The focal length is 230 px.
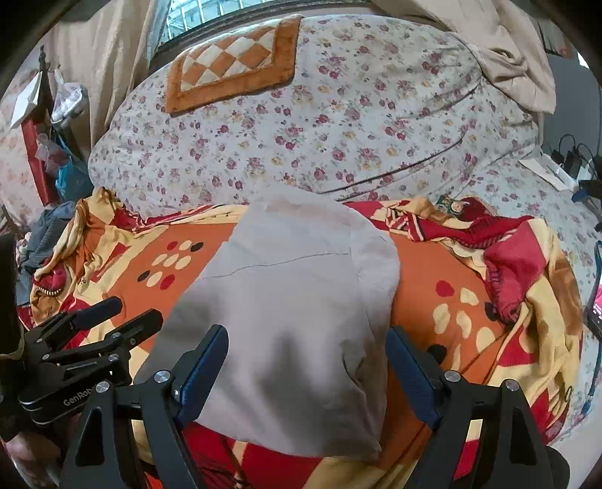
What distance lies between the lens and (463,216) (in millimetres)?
365

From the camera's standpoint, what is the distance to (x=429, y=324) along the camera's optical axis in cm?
22.1

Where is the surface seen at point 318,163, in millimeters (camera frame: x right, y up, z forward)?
(35, 226, 473)

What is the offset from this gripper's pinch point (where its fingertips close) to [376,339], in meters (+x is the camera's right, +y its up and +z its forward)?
(0.053, -0.017, 0.028)

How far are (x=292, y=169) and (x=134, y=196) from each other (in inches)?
21.39

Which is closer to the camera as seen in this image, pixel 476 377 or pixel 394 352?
pixel 394 352

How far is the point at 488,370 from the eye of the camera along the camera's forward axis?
0.168 meters

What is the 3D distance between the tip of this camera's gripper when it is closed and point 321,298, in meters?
0.062

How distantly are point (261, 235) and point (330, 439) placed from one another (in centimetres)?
22.6

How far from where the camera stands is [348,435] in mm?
123

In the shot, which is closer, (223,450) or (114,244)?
(223,450)

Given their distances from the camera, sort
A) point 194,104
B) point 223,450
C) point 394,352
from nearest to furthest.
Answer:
point 394,352
point 223,450
point 194,104

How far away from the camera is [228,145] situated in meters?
0.507

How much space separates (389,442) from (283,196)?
29.5cm

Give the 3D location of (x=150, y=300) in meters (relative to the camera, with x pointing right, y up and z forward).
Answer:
(-0.243, -0.055, 0.310)

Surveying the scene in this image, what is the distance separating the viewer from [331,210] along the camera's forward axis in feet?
0.853

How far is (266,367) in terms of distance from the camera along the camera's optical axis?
16.6 centimetres

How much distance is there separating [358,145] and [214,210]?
1.222ft

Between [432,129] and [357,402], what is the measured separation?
0.561 metres

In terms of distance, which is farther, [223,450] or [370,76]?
[370,76]

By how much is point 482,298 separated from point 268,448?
303 millimetres

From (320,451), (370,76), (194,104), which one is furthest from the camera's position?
(194,104)

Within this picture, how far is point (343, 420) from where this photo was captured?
0.126m

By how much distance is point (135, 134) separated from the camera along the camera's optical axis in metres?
0.542

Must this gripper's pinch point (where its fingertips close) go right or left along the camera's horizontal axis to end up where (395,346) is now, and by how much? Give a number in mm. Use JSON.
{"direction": "right", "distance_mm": 43}

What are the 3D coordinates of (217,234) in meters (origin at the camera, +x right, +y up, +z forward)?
(-0.175, 0.065, 0.451)

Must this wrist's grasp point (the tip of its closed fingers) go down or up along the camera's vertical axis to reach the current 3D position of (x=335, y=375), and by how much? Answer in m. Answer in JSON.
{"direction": "down", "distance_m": 0.035}
